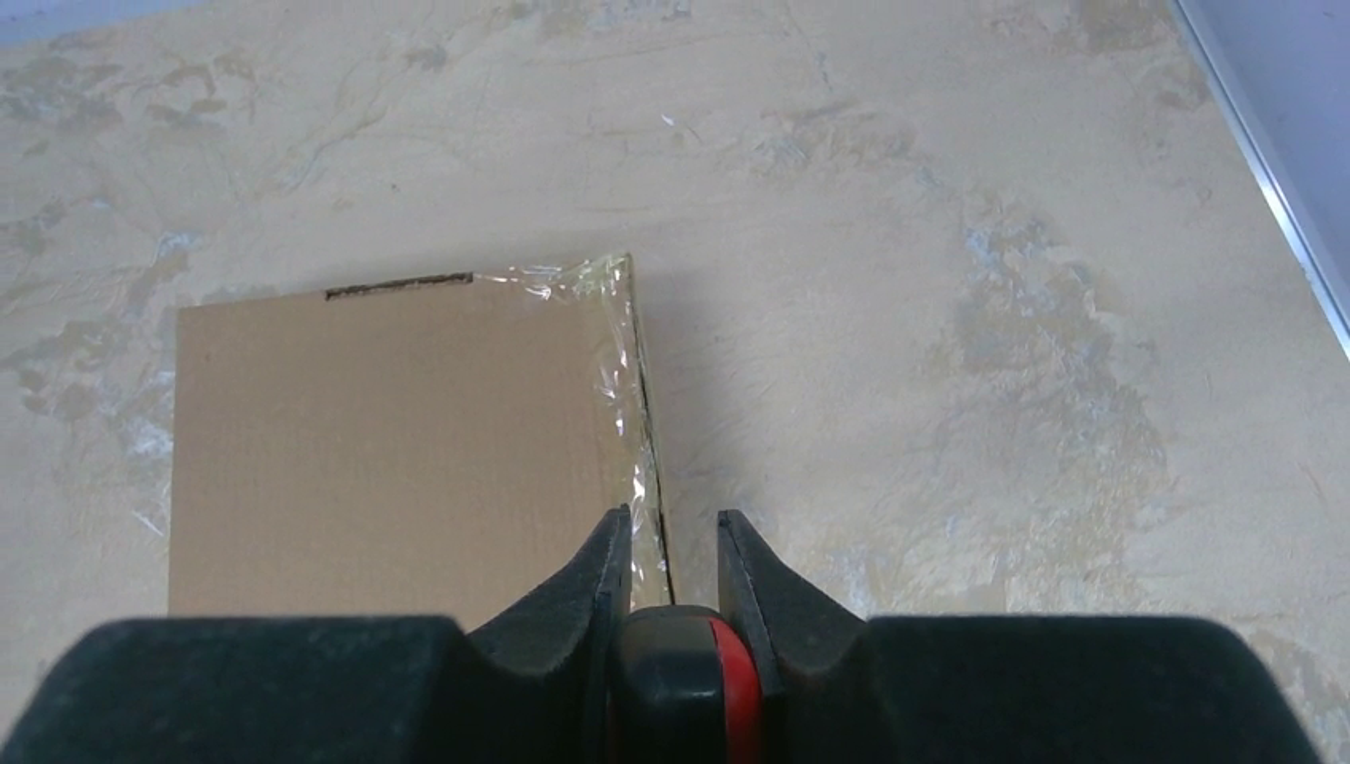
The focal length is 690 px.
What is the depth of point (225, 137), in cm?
36.0
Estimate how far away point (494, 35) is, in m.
0.37
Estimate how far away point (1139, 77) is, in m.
0.37
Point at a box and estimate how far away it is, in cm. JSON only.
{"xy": [414, 433], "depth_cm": 26.2}
